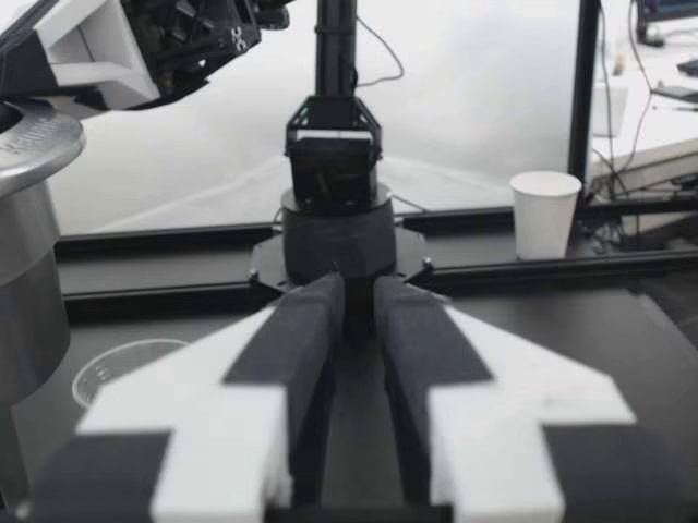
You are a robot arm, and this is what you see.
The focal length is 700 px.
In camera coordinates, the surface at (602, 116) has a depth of 1093 millimetres.
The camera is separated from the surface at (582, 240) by 807 millimetres.
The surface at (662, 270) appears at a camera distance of 735 millimetres.
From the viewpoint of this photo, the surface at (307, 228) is 683 millimetres away.
